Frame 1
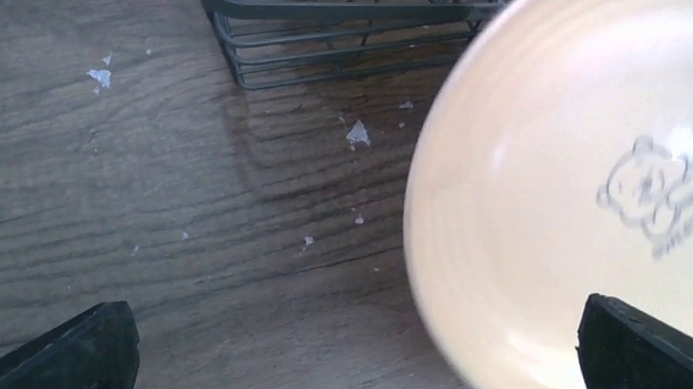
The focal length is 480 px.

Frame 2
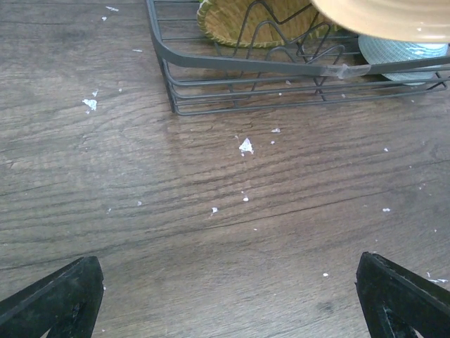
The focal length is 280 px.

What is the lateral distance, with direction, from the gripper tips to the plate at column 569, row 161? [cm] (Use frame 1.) 7.9 centimeters right.
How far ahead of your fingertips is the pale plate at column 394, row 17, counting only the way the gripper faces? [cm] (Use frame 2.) 16.6 centimeters.
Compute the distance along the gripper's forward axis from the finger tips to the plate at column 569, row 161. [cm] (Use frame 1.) 8.8 centimeters.
